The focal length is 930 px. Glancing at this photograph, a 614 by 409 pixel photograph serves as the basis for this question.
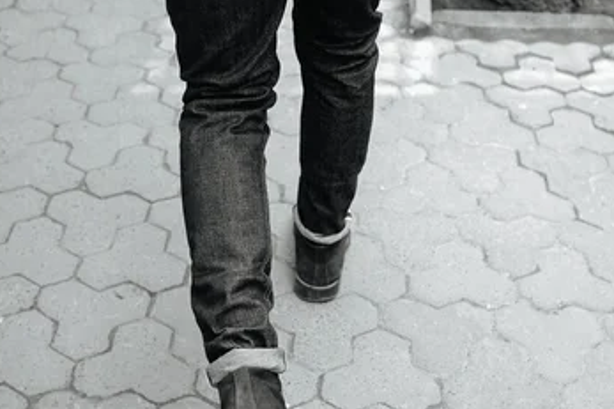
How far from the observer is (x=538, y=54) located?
11.9 ft

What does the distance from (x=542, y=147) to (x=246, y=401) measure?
1739mm

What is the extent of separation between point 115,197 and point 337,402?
102cm

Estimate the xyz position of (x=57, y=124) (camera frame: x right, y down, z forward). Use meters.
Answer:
(-0.84, -0.27, 3.19)

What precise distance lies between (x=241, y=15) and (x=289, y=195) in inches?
47.6

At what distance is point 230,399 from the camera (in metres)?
1.80

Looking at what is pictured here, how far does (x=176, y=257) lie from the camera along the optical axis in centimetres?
269

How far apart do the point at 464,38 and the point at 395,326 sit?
5.21 feet

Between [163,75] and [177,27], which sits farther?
[163,75]

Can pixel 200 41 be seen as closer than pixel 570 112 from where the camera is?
Yes

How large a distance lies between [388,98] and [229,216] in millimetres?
1609

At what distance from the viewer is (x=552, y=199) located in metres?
2.94

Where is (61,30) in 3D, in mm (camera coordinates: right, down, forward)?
(-956, -676, 3658)

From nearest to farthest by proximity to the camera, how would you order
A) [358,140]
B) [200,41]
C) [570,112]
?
[200,41]
[358,140]
[570,112]

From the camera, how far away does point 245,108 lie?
1.88 m

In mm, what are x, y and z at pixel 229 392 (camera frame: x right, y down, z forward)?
(-147, 356, 1809)

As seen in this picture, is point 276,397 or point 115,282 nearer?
point 276,397

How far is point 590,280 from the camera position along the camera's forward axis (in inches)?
105

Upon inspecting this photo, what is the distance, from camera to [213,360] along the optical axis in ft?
6.11

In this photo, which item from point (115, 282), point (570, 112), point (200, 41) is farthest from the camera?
point (570, 112)

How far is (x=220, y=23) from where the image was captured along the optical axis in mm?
1753

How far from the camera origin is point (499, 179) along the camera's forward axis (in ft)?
9.88

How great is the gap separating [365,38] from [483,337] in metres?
0.92
